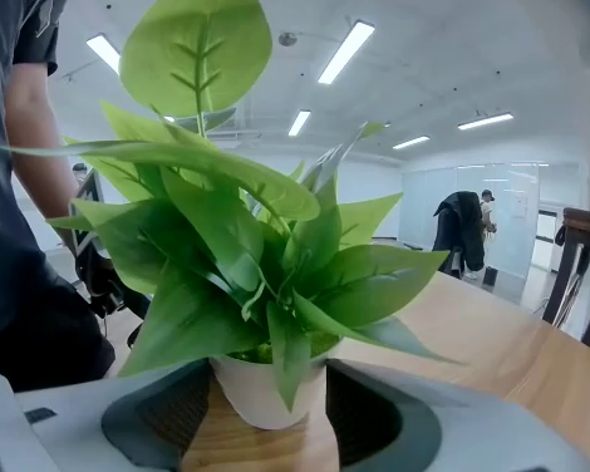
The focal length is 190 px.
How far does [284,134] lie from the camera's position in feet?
16.35

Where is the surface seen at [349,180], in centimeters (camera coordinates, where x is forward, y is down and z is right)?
(557.9, -164.4, 160.6)

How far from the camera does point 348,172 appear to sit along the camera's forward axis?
5575 millimetres

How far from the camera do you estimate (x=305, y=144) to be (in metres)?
5.27

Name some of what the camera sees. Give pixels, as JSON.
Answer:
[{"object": "white pot", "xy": [269, 398]}]

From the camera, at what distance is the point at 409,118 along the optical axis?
14.515ft

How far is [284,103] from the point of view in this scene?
4.18 m

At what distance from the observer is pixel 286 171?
213.72 inches

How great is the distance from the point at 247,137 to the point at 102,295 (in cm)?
538.9

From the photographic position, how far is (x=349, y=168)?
557.5 cm

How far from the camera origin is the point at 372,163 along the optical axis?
567.3cm

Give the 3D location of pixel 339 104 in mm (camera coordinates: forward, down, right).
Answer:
(4243, -3149, 1134)

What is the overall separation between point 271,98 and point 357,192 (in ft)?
11.07
